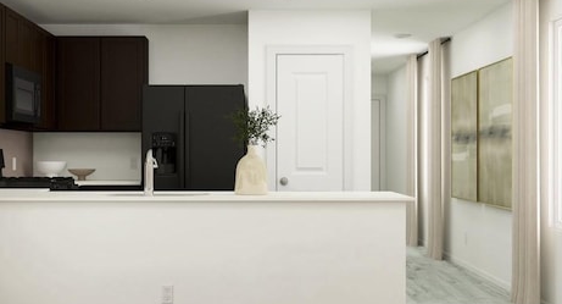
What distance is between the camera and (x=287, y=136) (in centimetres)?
595

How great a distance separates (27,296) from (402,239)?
2226mm

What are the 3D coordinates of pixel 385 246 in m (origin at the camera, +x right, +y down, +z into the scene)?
(0.62, 0.55, 3.96)

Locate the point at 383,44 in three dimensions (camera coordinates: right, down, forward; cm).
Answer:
(121, -127, 801)

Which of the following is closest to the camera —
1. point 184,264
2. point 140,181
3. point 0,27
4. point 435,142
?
point 184,264

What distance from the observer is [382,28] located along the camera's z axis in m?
7.00

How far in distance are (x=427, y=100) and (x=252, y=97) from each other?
339cm

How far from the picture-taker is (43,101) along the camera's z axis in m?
5.90

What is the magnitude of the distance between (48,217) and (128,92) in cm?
264

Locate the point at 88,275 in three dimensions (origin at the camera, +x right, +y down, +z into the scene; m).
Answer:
(-1.13, 0.72, 3.87)

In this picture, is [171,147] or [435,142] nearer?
[171,147]

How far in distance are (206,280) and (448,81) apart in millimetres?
4731

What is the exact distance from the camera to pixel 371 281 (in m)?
3.95

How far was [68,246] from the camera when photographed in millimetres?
3858

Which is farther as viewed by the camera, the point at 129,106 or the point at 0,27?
the point at 129,106

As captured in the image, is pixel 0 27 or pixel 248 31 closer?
pixel 0 27

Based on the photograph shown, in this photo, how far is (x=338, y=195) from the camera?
4.13m

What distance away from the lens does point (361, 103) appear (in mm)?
5980

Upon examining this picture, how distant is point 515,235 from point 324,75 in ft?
6.79

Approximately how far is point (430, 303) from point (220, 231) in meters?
2.24

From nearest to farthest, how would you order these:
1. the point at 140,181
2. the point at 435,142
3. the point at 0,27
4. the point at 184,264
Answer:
1. the point at 184,264
2. the point at 0,27
3. the point at 140,181
4. the point at 435,142

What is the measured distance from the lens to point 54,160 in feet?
21.6

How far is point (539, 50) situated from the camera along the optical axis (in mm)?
5091
